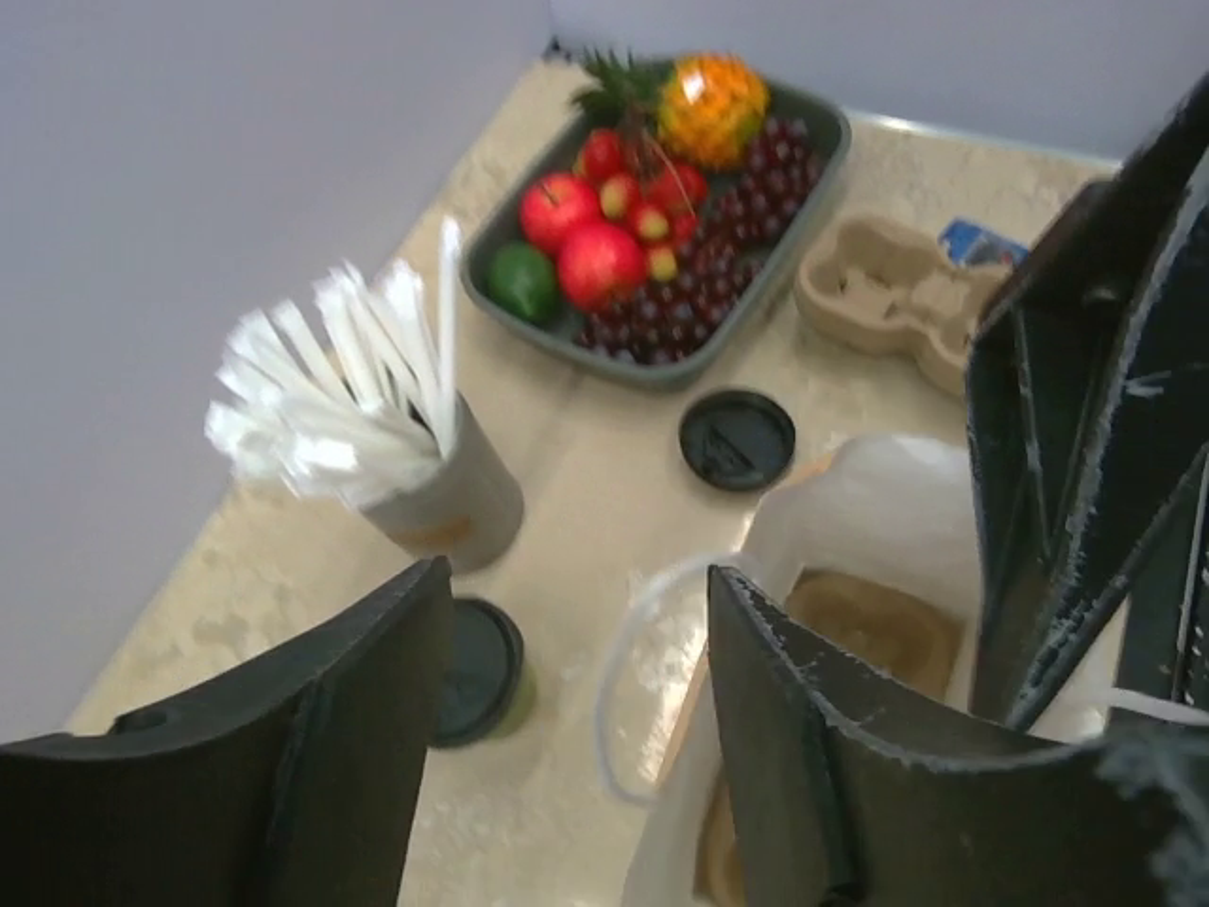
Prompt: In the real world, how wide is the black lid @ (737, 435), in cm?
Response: Something like 9cm.

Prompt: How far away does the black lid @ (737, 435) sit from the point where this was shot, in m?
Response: About 0.60m.

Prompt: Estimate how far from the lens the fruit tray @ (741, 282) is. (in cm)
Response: That's 63cm.

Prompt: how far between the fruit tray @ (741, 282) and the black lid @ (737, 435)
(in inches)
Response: Around 5in, point to point.

